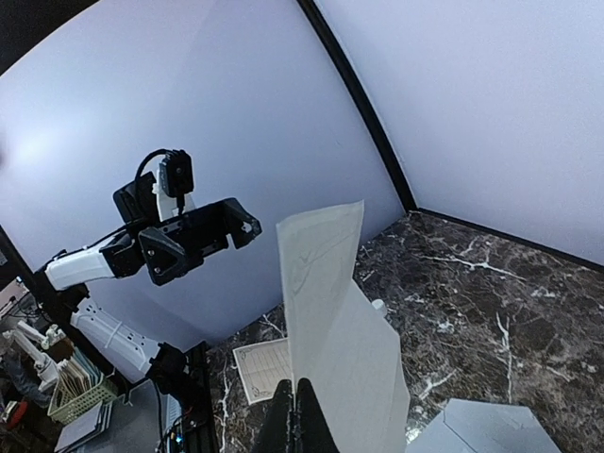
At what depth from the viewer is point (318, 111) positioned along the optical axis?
2.659 ft

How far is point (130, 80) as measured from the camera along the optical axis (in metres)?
0.65

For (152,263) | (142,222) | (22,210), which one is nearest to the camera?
(152,263)

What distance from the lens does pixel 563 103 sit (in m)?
0.33

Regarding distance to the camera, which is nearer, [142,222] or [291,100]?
[142,222]

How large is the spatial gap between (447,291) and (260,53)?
27.37 inches

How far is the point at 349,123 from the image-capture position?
843mm

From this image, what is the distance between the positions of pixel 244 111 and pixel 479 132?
0.53 metres

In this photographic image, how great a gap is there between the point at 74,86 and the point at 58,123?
0.10m

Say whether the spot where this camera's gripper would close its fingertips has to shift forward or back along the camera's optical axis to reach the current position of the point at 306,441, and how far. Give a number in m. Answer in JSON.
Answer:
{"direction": "back", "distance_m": 0.033}

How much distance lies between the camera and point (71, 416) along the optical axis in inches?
28.70

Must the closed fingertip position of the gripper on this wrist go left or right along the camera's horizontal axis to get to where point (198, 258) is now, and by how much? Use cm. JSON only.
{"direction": "left", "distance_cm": 12.0}

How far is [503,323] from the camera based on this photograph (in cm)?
42.5

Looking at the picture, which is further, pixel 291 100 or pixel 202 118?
pixel 291 100

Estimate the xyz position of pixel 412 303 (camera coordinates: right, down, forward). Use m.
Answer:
(0.231, 0.147, 0.585)

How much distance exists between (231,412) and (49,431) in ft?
9.87

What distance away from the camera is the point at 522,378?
33.2 cm

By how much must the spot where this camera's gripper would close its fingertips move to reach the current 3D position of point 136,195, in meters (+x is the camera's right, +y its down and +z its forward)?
(-0.218, -0.095, 0.318)

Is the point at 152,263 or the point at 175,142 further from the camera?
the point at 175,142

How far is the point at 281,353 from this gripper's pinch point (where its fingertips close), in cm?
59.3

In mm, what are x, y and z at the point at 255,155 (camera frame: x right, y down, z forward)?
(-93, -178, 783)

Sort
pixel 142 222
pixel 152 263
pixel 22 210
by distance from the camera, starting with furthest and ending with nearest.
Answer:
pixel 22 210, pixel 142 222, pixel 152 263

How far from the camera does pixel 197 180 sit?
29.69 inches

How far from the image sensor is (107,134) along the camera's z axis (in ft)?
2.17

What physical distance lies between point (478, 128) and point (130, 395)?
1082 mm

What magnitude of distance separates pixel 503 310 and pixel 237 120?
698mm

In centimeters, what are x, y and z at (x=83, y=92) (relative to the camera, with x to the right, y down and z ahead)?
(-50.3, -32.4, 61.8)
